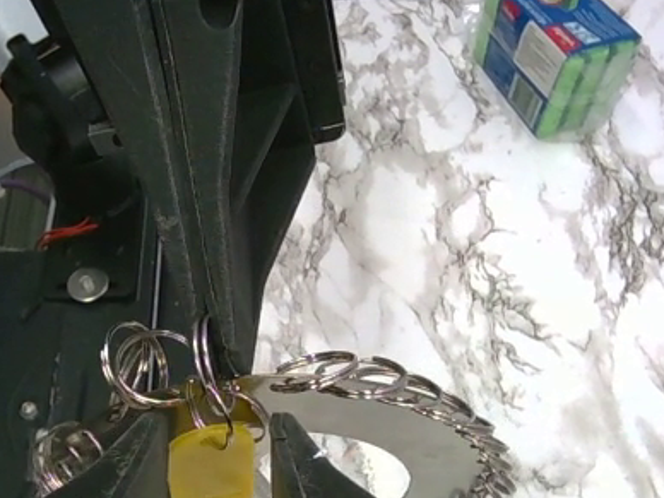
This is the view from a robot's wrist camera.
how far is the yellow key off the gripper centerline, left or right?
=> 0.1 inches left
